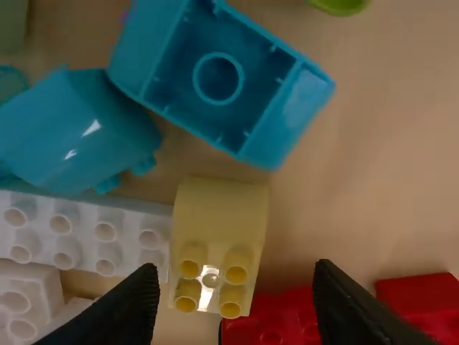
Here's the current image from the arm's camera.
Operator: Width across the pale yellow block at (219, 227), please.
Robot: ~30 millimeters
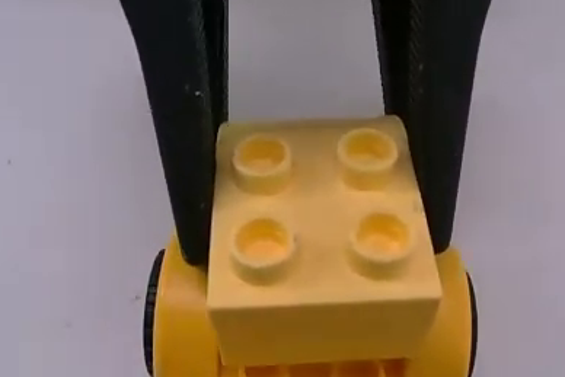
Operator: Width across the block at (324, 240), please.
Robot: ~33 millimeters
